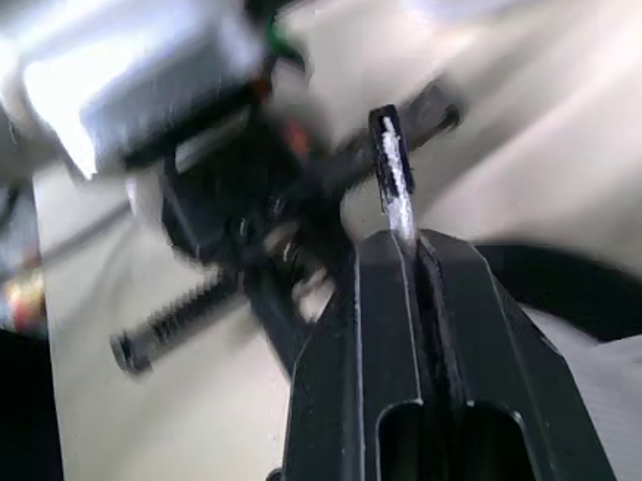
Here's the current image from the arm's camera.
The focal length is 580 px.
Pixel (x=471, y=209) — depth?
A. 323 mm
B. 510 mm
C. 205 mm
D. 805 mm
C
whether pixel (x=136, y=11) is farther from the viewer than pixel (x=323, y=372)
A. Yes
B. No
A
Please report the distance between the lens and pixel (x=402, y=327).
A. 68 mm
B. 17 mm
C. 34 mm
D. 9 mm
A
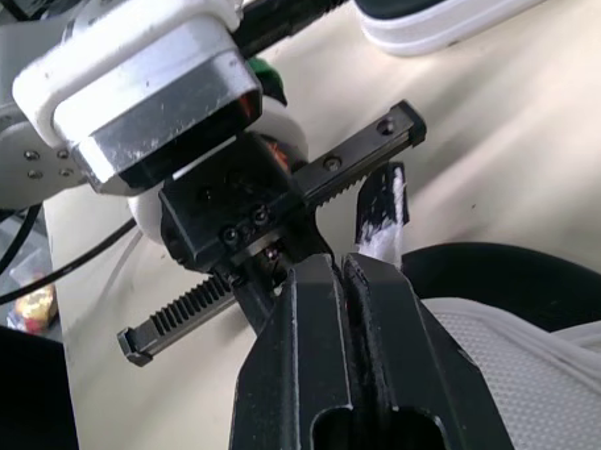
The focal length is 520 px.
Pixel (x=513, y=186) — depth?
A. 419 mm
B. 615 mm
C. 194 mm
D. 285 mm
C
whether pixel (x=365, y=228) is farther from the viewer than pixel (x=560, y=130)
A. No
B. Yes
A
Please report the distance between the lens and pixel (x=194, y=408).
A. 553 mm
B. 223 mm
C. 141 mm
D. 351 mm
B
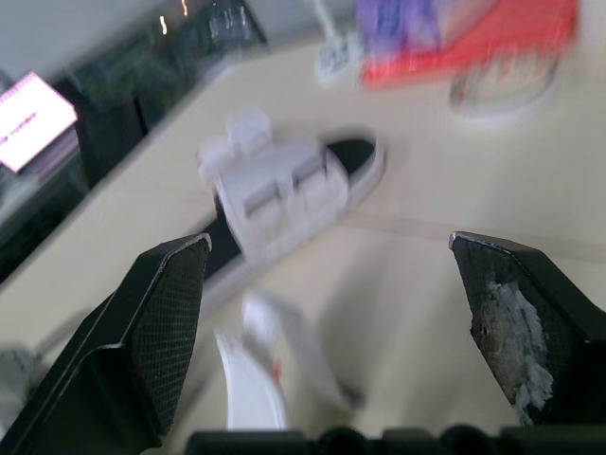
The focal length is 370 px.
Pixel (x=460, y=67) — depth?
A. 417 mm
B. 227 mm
A
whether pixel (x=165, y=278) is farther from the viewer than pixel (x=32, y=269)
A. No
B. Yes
A
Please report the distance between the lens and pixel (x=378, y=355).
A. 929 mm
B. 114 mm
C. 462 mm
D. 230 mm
D
